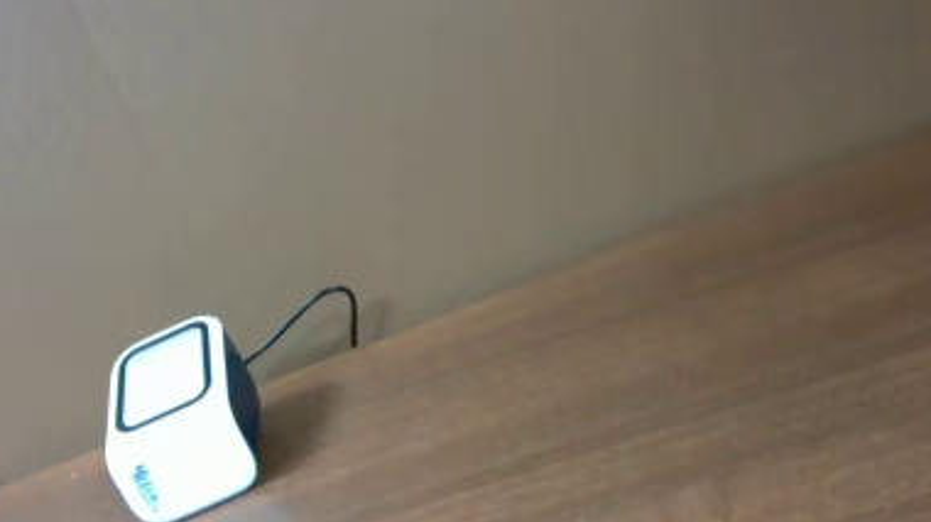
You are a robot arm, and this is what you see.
Q: Planning a pinch grasp on the rounded white scanner seen at (x=182, y=388): how wide is it? A rough figure will do.
A: about 10 centimetres
Q: Depth to the rounded white scanner seen at (x=182, y=388), please. A rough figure will do.
A: about 53 centimetres
